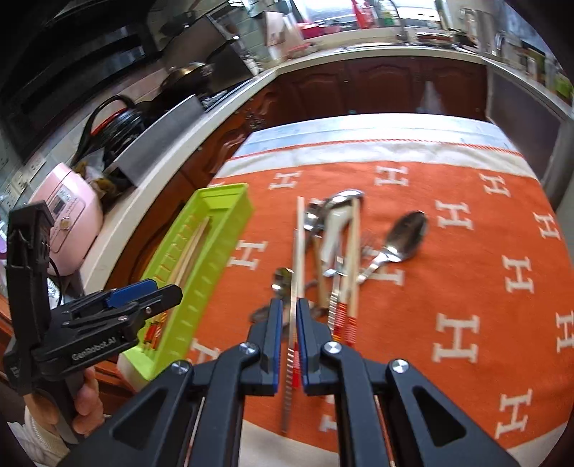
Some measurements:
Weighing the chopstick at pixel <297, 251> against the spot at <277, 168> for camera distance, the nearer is the chopstick at pixel <297, 251>.
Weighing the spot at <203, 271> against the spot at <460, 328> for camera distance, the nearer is the spot at <460, 328>.
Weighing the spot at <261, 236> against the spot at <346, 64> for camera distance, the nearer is the spot at <261, 236>.
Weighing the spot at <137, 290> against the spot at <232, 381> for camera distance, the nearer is the spot at <232, 381>.
